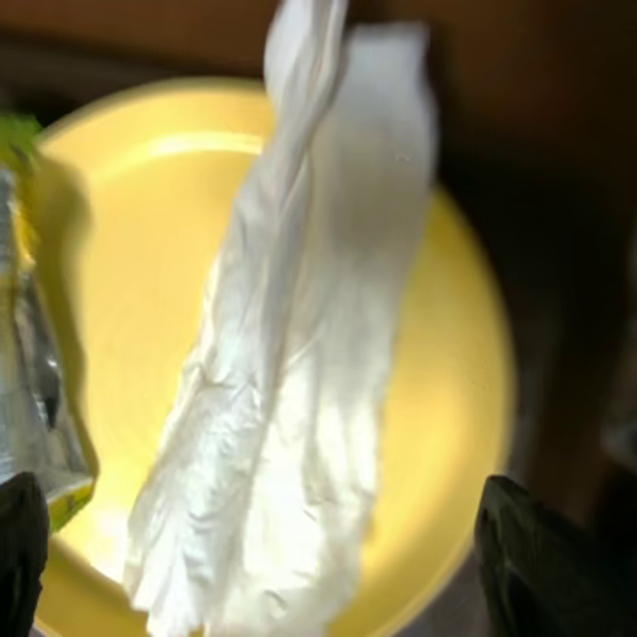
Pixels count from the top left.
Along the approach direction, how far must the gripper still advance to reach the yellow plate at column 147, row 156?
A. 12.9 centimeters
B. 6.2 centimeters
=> A.
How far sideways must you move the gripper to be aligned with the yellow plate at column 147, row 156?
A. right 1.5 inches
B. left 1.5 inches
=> B.
